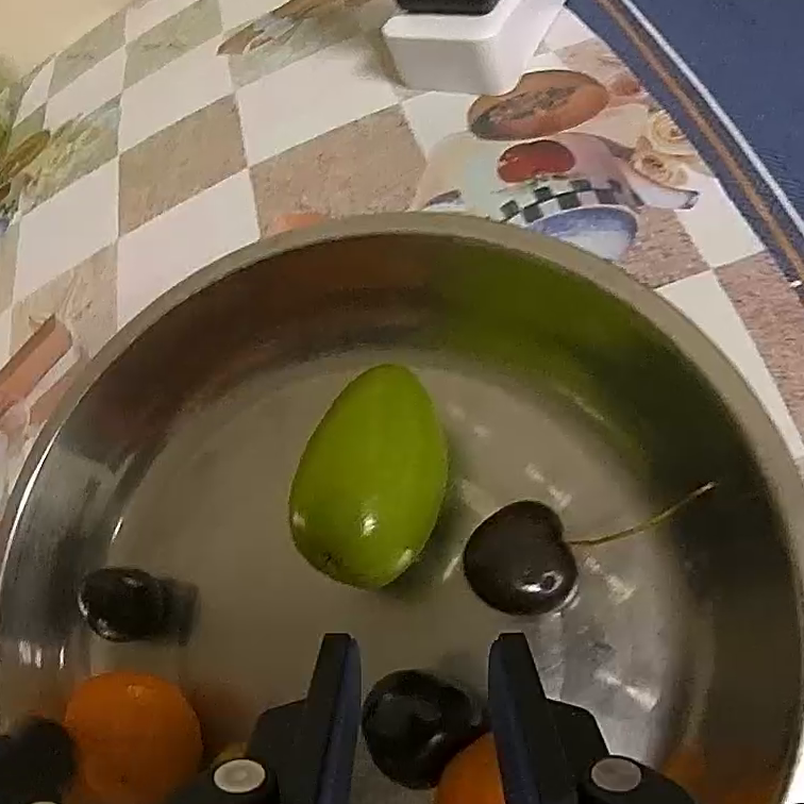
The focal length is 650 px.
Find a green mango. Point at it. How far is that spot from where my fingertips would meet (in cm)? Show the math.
Where the fingertips would meet: pixel (421, 667), depth ≈ 12.9 cm
Green mango: pixel (372, 492), depth ≈ 14.9 cm
Forward = object depth - fingertip depth = 14.9 - 12.9 = 2.0 cm
Right of the fingertips ≈ -1.1 cm
Down from the fingertips ≈ -3.5 cm
Straight-line distance = √(forward² + right² + down²) = √(2.0² + (-1.1)² + (-3.5)²) = 4.2 cm
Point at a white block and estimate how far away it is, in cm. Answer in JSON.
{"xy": [461, 53], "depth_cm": 20.1}
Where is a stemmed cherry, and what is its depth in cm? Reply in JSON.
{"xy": [521, 562], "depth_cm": 14.9}
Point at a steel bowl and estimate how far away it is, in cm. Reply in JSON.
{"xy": [760, 501], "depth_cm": 12.8}
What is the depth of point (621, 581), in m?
0.16
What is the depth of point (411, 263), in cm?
17.4
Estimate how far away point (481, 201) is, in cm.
20.2
